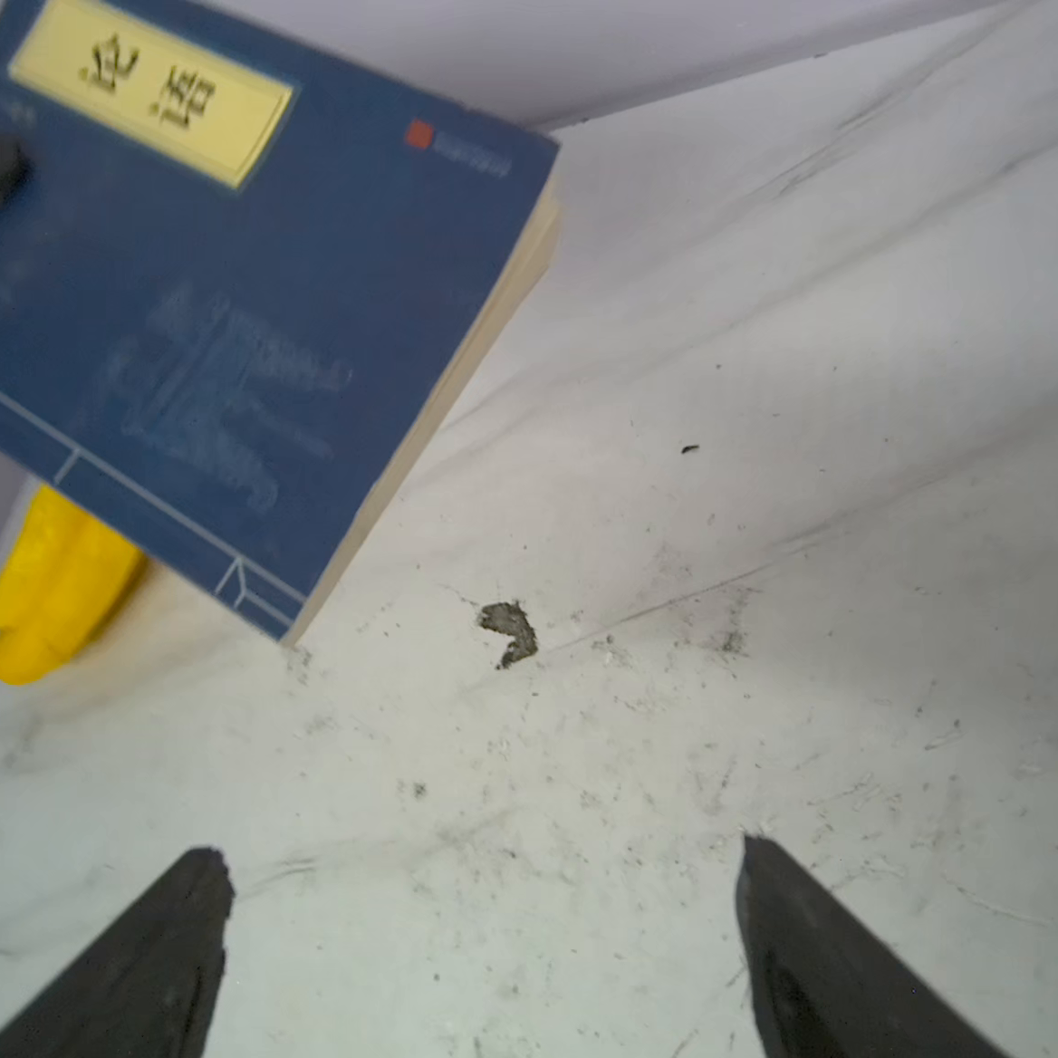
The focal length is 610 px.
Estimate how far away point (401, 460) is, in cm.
15.1
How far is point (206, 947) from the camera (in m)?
0.09
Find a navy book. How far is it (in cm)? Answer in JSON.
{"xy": [214, 322], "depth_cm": 15.8}
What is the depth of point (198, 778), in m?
0.32
